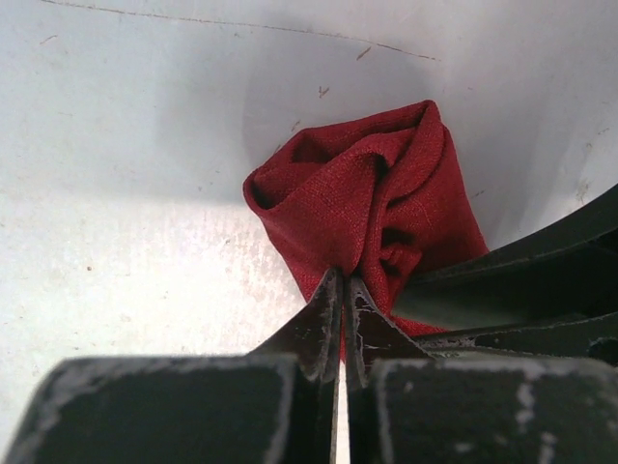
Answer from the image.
How far away does pixel 421,43 sit from the point where this was shot?
Answer: About 14.7 cm
Under 11 cm from the camera, pixel 36,330? (Y/N)
Answer: N
What distance is pixel 383,63 from the camera at?
Answer: About 14.7 cm
What's the distance to pixel 479,329 from the camera position?
Answer: About 13.8 cm
Let me check the distance from pixel 332,68 to pixel 421,43.
Answer: About 3.4 cm
Compute the depth of pixel 232,256 in camera coordinates.
Answer: About 16.9 cm
From this vantage point, how far off is pixel 238,69?
Answer: About 13.8 cm
Estimate how far from the lens pixel 332,68 is.
Answer: About 14.4 cm
